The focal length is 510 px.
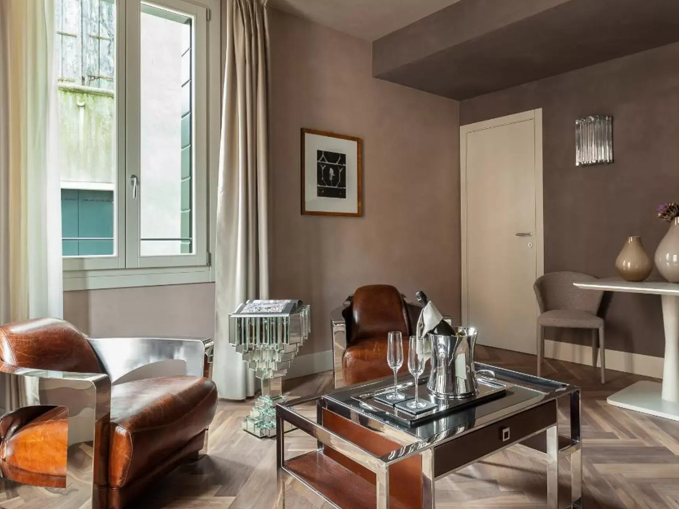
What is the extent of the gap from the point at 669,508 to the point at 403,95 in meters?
3.71

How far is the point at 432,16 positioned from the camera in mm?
3786

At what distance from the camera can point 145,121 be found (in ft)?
10.9

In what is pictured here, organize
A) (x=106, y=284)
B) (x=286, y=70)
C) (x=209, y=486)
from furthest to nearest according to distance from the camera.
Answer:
(x=286, y=70)
(x=106, y=284)
(x=209, y=486)

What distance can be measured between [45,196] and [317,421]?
193cm

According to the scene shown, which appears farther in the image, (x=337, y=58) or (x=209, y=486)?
(x=337, y=58)

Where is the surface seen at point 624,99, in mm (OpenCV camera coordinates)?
(2247, -1220, 3730)

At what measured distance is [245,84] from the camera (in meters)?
3.45

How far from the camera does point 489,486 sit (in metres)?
2.14

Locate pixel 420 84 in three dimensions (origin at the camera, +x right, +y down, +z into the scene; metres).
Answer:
(0.75, -1.55, 4.52)

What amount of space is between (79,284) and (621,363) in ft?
12.5

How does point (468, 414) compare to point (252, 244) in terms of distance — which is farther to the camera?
point (252, 244)

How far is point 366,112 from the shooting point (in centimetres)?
433

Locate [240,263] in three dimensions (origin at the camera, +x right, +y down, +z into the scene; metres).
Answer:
(-0.63, 0.05, 3.44)

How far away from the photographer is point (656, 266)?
315cm

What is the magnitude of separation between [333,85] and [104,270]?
2.19 m

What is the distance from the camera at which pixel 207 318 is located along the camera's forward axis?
11.7ft

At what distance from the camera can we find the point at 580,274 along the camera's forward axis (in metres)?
3.92

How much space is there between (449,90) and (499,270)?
1766mm

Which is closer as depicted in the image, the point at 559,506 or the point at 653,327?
the point at 559,506

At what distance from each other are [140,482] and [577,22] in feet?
11.4

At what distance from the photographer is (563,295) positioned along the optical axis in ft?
13.1

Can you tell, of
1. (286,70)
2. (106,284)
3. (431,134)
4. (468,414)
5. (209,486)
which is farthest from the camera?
(431,134)
